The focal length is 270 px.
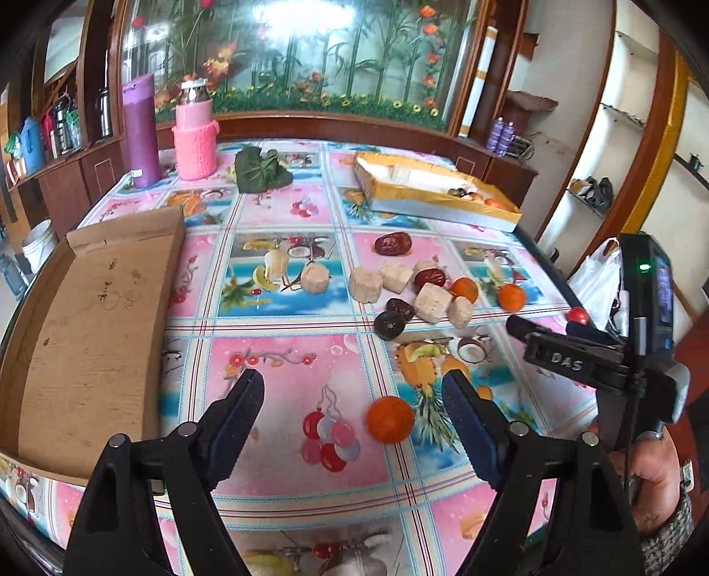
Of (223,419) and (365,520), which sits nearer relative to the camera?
(223,419)

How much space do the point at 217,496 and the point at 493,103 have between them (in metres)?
1.843

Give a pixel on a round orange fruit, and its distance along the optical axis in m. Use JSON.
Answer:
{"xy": [390, 419], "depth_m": 0.162}

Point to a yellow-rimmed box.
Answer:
(437, 191)

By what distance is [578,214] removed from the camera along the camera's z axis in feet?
3.248

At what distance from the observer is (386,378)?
0.208 meters

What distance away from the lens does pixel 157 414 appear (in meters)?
0.148

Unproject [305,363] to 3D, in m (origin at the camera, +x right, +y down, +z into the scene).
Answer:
(-0.037, 0.051, 0.207)

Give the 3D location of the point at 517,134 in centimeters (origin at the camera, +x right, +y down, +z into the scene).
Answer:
(99.4, -99.4, 120.5)

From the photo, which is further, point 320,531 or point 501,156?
point 501,156

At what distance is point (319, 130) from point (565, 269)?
1.459 meters

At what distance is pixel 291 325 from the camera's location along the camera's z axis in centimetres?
23.0

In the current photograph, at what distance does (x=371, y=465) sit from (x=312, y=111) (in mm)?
1374

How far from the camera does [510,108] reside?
110.5 centimetres

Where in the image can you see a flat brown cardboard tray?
[93,328]

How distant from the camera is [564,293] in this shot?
34.4cm

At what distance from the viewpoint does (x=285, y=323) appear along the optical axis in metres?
0.229

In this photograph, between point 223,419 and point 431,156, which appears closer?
point 223,419

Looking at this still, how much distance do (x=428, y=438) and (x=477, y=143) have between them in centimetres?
167.0

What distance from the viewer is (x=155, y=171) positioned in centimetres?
37.6
